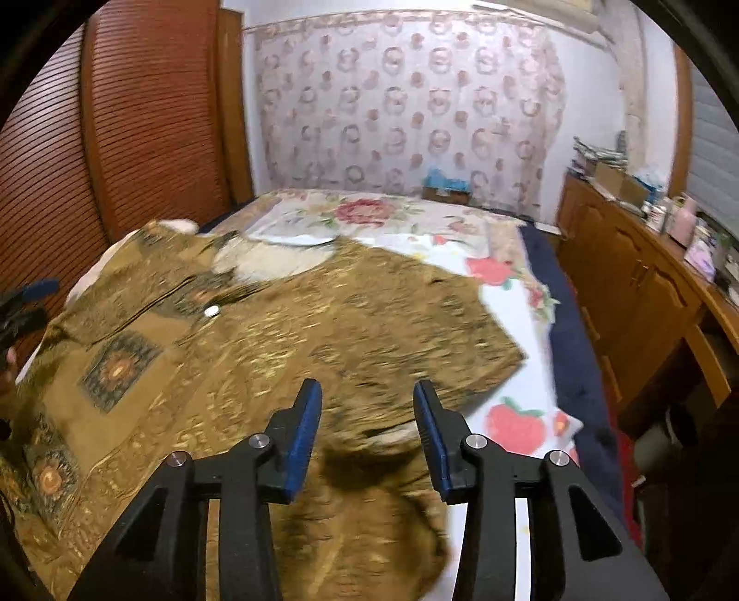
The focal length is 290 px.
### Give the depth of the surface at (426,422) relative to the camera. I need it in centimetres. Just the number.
9.1

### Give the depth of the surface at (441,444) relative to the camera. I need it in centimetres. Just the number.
7.7

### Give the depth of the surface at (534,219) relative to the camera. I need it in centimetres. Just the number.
173.0

